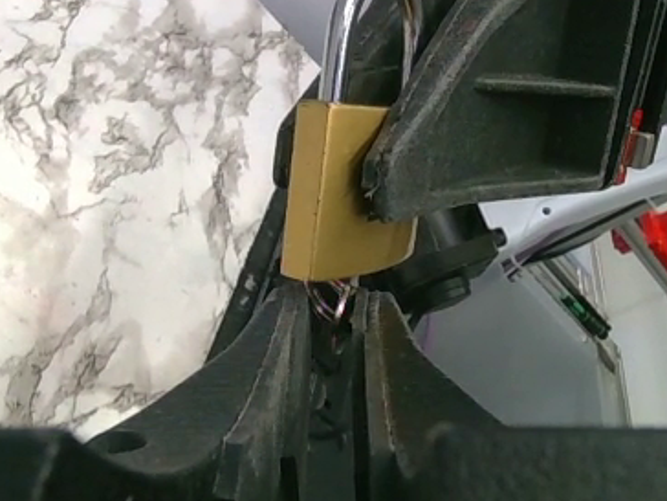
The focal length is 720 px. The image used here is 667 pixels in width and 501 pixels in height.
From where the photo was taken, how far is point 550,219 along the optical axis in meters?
0.47

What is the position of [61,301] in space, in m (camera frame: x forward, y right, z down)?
(0.391, -0.145, 0.027)

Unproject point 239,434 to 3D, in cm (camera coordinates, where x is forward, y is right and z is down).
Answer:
(7.8, -1.0, 1.9)

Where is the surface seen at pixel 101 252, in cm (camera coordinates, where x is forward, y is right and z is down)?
(42.5, -13.5, 0.1)

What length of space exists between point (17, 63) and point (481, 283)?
1.699 ft

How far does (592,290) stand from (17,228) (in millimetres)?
894

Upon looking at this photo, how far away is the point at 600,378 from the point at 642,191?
513 millimetres

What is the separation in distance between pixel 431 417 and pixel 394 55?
0.276 feet

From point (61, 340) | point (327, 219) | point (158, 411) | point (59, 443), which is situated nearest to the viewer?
point (59, 443)

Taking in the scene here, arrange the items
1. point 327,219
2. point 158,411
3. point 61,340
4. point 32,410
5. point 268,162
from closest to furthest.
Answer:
point 158,411 → point 327,219 → point 32,410 → point 61,340 → point 268,162

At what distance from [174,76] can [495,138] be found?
43.7 cm

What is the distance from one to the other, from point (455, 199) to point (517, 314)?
2.348 feet

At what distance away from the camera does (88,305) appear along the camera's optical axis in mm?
404

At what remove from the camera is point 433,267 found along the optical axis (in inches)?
18.08

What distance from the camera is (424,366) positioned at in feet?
0.33

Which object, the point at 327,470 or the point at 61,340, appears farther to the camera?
the point at 327,470

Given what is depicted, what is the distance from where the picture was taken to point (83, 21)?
1.620 ft

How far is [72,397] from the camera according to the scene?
0.37 meters

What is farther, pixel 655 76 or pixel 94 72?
pixel 94 72

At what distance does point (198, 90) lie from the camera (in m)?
0.56

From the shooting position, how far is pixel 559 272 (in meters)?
0.99

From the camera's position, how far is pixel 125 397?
397mm

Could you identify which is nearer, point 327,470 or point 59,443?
point 59,443
